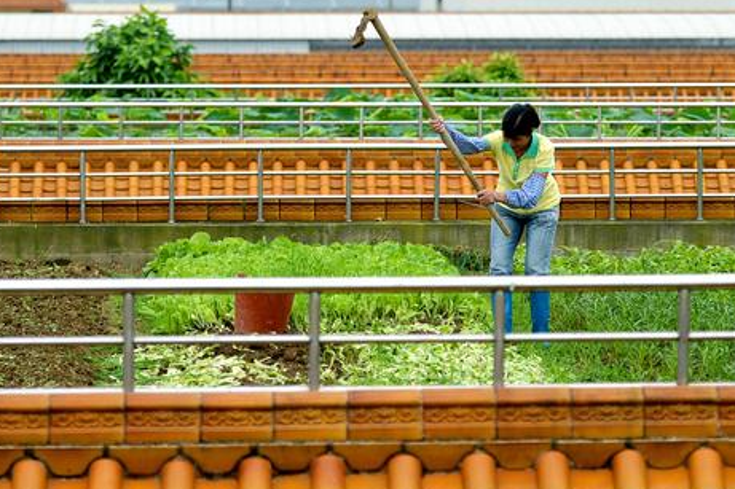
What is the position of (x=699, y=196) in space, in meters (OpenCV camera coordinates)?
(3.06, -0.44, 18.99)

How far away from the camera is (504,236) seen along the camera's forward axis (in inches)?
474

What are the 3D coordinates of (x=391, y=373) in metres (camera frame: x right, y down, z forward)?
(0.12, 0.67, 10.66)

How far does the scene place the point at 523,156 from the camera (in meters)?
11.7

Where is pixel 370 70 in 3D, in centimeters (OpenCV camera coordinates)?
(6, -339, 4035)

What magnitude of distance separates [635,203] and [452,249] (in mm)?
1940

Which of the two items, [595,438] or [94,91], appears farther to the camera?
[94,91]

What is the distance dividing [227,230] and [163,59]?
41.2 feet

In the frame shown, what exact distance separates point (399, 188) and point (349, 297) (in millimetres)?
5933

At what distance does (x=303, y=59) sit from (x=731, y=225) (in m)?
25.6

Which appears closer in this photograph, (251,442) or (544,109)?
(251,442)

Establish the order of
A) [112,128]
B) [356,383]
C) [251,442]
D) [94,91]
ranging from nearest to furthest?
1. [251,442]
2. [356,383]
3. [112,128]
4. [94,91]

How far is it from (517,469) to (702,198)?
11.6m

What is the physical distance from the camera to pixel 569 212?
19242 mm

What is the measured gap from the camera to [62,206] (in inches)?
746

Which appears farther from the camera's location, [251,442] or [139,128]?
[139,128]

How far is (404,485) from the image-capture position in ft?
25.1

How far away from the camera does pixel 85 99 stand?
31.1 m

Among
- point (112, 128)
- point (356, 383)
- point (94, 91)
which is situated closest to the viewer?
point (356, 383)

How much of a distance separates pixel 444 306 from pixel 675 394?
6023mm

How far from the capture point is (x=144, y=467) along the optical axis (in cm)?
773

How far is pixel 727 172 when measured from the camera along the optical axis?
19.5 metres

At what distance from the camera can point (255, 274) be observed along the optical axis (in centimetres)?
1487
